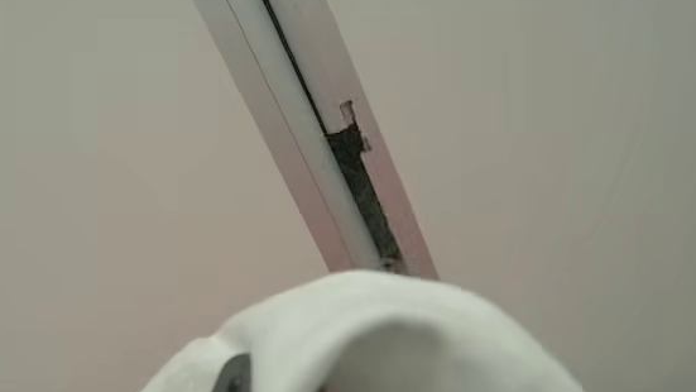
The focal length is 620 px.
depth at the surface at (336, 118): 37.9cm.
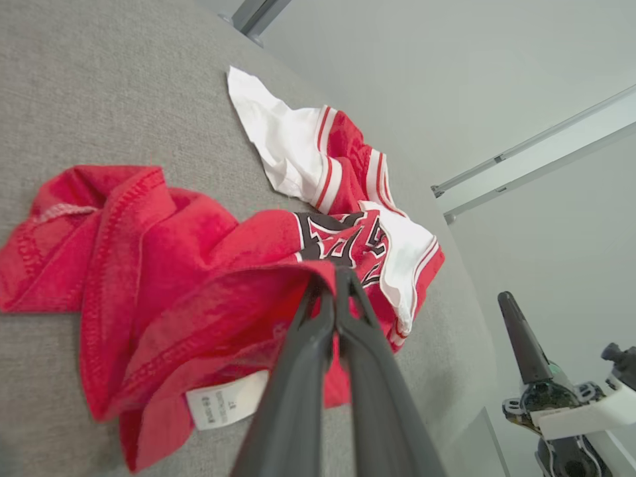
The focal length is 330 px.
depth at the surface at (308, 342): 7.6cm.
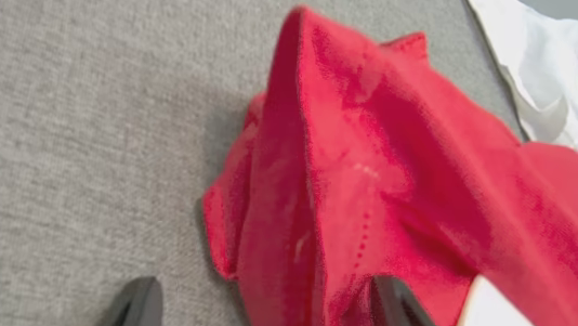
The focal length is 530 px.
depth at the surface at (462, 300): 11.3cm.
